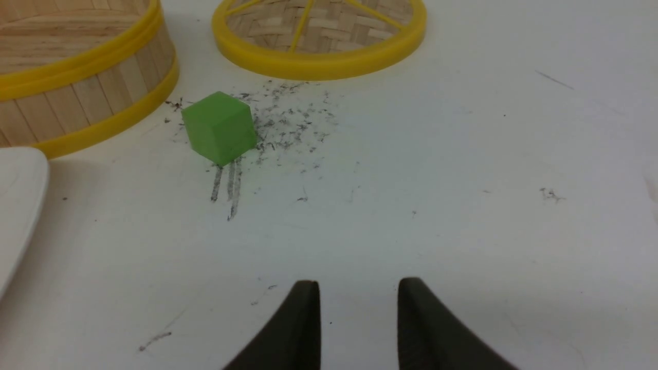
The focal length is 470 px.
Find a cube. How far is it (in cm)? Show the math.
Pixel: (220, 126)
Edge pixels: (205, 97), (237, 158)
Apparent size = √((237 − 205)² + (158 − 97)²) = 69 px
True size ≈ 4.8 cm
Distance = focal length × true size ÷ apparent size = 470 × 4.8 ÷ 69 = 32.7 cm
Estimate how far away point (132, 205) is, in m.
0.310
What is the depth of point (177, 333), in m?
0.239
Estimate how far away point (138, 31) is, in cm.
35.7
